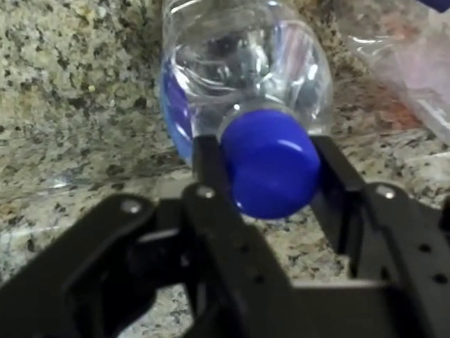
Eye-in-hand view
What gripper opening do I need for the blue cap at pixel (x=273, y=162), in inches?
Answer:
Around 1.0 in, I'd say.
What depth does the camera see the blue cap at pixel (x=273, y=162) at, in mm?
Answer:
About 146 mm.
